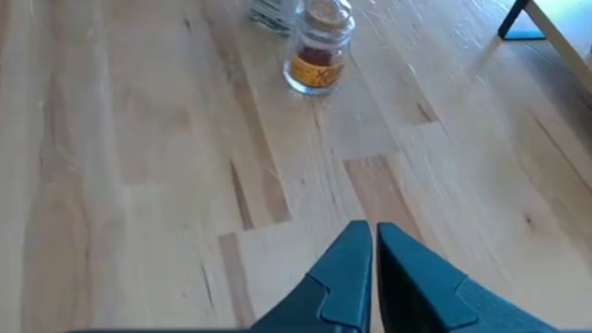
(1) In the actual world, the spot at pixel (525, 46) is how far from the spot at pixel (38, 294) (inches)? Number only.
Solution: 16.5
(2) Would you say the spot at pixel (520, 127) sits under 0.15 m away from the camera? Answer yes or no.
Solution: No.
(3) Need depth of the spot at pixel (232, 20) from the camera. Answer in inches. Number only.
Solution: 13.5
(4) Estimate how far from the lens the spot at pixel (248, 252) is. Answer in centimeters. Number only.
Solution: 23.7
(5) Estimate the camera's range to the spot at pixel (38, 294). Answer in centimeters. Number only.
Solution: 21.1
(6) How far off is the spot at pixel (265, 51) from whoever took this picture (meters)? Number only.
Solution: 0.330
